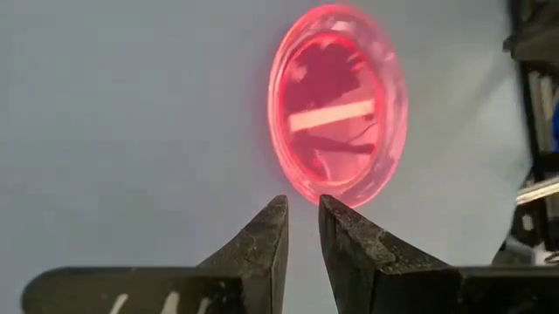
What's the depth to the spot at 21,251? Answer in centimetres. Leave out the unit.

12.4

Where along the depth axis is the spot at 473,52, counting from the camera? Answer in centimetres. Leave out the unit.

38.7

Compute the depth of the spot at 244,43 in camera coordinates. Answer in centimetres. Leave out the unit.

18.1

